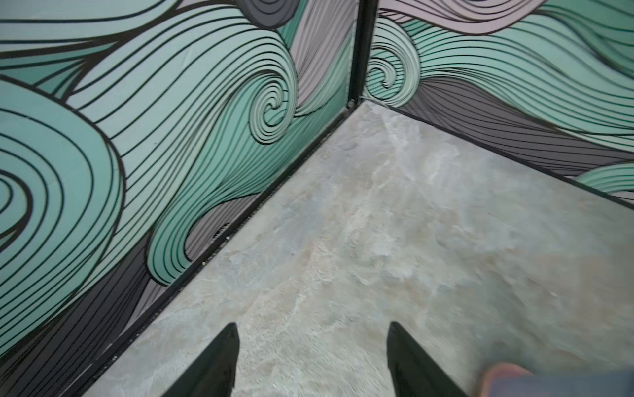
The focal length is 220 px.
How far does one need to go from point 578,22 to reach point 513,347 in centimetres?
40.5

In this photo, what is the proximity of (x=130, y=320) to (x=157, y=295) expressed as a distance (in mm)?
38

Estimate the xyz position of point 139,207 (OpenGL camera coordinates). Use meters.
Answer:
(-0.194, -0.006, -0.249)

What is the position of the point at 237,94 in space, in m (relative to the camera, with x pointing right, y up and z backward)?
(-0.096, 0.129, -0.286)

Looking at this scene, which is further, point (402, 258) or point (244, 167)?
point (244, 167)

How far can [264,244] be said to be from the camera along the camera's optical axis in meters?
0.322

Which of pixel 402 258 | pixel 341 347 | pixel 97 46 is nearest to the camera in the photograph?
pixel 97 46

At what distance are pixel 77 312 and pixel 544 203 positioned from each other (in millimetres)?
649

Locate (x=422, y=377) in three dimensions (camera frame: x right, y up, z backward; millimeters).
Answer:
(32, -48, -65)

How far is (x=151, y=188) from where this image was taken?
250 millimetres

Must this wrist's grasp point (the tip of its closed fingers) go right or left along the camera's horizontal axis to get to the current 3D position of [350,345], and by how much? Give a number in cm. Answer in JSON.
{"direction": "right", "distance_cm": 4.3}

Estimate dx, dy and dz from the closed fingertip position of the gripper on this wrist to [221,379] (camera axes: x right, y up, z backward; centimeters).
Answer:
(-3.1, -0.6, 2.0)

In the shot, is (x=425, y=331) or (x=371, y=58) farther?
(x=371, y=58)

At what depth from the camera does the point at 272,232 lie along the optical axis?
331mm

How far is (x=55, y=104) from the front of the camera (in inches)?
6.40

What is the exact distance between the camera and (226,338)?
8.2cm

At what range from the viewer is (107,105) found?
0.612ft

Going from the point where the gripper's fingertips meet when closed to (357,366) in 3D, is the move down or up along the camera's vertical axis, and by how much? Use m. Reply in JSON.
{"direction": "down", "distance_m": 0.118}

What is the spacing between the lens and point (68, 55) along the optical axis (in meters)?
0.158

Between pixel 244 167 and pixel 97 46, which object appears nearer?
pixel 97 46

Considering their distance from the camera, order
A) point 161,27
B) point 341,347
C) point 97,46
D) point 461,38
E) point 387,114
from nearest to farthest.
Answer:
1. point 97,46
2. point 161,27
3. point 341,347
4. point 461,38
5. point 387,114

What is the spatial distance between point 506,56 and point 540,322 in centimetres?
36.8

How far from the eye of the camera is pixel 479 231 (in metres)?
0.332

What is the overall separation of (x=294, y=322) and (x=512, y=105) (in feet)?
1.612

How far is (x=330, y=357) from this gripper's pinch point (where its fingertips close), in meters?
0.191

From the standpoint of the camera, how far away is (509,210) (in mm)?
350

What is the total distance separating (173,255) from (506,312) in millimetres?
443
